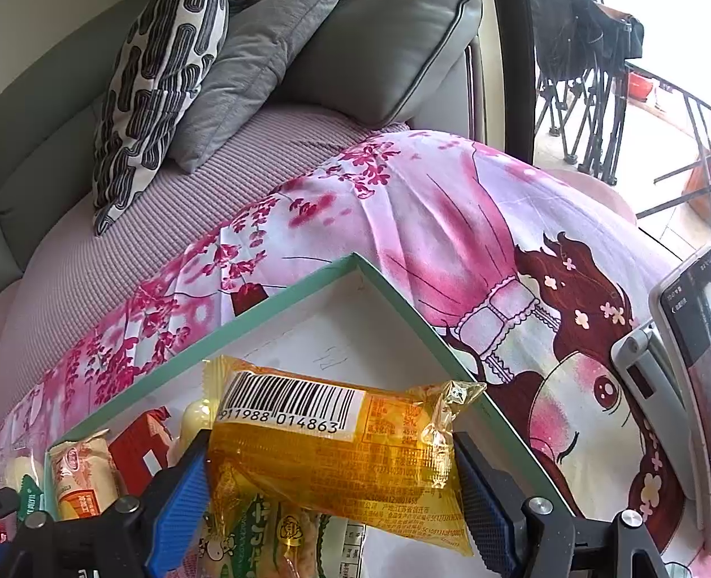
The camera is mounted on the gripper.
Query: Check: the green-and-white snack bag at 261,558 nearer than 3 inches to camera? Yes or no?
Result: No
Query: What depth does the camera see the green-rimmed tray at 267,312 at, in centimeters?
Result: 21 centimeters, roughly.
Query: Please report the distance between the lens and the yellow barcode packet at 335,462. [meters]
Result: About 0.09 meters from the camera.
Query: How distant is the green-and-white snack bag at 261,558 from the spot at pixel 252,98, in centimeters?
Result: Looks like 52 centimeters.
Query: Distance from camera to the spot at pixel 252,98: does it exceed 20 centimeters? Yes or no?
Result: Yes
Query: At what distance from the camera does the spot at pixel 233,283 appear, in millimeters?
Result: Estimated at 278 millimeters.
